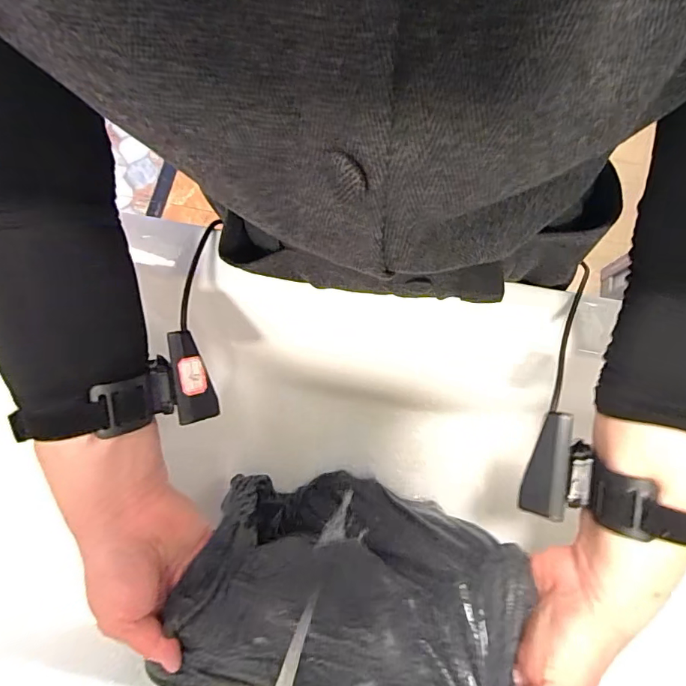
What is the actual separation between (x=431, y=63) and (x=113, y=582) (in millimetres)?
348

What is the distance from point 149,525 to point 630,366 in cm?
33.5

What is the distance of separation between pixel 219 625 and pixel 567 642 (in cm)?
23.4

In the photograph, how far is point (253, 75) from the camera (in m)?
0.140

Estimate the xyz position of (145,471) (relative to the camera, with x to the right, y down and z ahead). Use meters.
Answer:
(-0.133, 0.087, 0.338)

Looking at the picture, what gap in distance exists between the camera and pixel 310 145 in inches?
6.00

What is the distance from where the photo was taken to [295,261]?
32.9 centimetres

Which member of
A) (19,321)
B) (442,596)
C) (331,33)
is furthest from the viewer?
(442,596)

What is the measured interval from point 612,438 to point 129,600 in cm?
32.2

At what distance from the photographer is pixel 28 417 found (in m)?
0.315

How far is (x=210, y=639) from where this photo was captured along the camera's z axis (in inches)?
13.60

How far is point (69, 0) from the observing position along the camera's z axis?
0.131 meters

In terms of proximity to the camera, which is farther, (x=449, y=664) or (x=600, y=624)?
(x=449, y=664)

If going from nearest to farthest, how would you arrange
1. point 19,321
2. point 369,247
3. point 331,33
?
point 331,33 < point 369,247 < point 19,321

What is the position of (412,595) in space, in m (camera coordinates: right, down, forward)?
(0.055, 0.185, 0.340)

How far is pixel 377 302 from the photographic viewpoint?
1.484ft

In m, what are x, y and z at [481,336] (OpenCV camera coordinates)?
(0.140, -0.008, 0.425)

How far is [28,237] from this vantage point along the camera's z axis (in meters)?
0.291

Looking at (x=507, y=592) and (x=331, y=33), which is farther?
(x=507, y=592)

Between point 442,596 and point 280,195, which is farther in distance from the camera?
point 442,596

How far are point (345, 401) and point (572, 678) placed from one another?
0.336 metres

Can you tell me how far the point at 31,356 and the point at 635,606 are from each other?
39.2 cm

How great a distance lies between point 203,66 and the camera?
0.142m
